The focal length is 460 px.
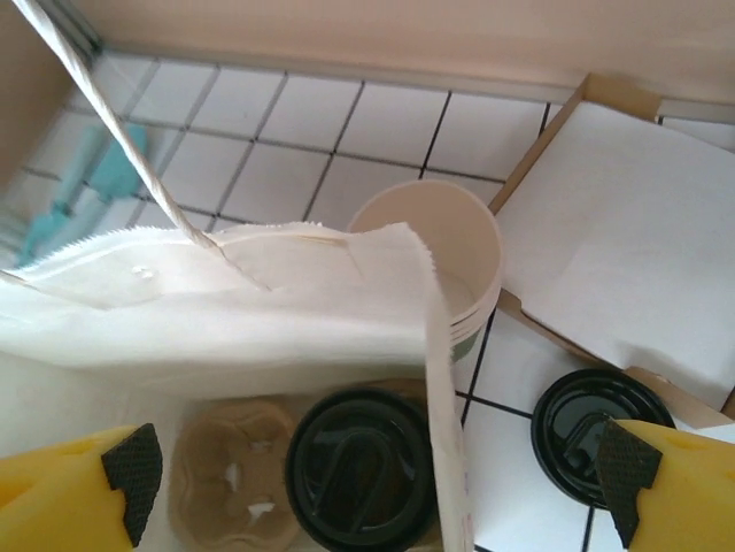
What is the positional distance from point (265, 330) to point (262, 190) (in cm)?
29.9

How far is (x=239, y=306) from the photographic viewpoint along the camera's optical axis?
19.2cm

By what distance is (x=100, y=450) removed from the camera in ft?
0.254

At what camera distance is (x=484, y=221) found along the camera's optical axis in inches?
9.78

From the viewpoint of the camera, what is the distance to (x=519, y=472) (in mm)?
332

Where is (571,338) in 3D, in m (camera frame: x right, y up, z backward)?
(0.151, -0.043, -0.333)

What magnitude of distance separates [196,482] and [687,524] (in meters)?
0.334

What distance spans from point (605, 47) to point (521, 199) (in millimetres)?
176

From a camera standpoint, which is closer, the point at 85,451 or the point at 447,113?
the point at 85,451

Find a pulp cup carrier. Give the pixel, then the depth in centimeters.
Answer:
(236, 495), 35.4 centimeters

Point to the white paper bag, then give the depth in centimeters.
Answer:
(264, 322), 20.6 centimeters

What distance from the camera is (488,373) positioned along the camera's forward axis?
0.363m

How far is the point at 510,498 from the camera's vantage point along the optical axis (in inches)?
12.86

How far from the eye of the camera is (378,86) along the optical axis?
0.502 meters

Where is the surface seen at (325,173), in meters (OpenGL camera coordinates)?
(-0.043, 0.112, -0.473)

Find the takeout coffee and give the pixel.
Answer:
[597,430]

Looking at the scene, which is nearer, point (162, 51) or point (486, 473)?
point (486, 473)

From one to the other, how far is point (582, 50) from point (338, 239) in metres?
0.411

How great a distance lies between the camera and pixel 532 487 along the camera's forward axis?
326 millimetres

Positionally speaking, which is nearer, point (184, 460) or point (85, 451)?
point (85, 451)
